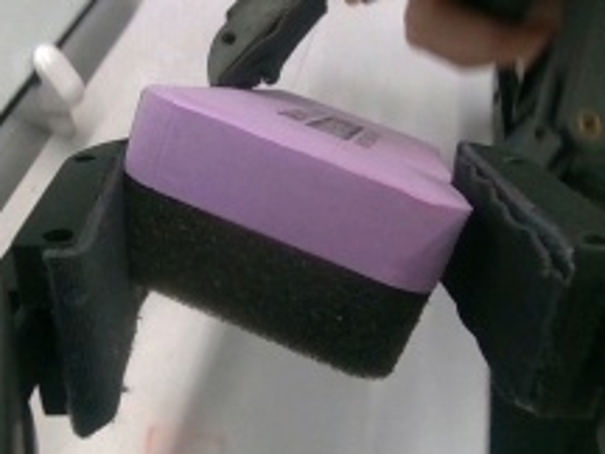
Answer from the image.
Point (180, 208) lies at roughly 96 mm from the camera.
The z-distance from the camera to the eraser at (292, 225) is 92 mm.
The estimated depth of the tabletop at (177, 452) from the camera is 178 mm.
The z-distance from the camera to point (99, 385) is 81 mm.
